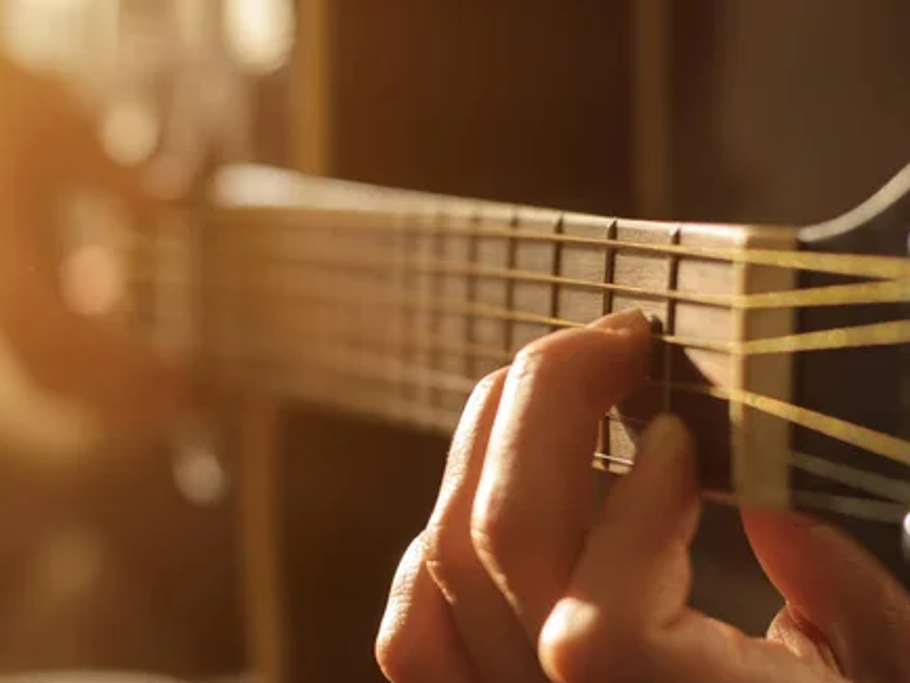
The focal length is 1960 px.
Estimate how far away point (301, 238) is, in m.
0.668
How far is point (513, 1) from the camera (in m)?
0.667
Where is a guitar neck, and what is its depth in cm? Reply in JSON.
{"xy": [478, 307], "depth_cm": 54.1}
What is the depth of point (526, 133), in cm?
66.5
